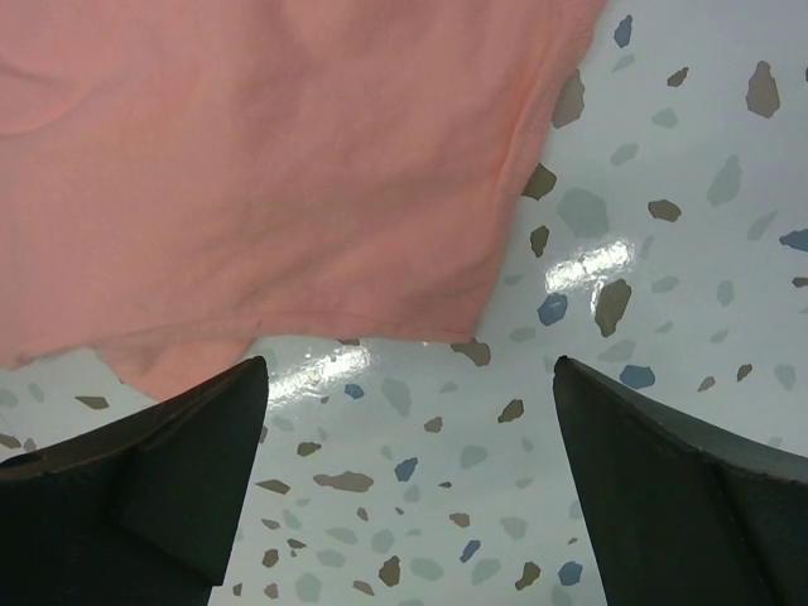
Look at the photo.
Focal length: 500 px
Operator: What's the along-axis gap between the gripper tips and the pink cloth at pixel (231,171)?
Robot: 0.108 metres ahead.
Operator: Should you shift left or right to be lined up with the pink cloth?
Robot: I'd say left.
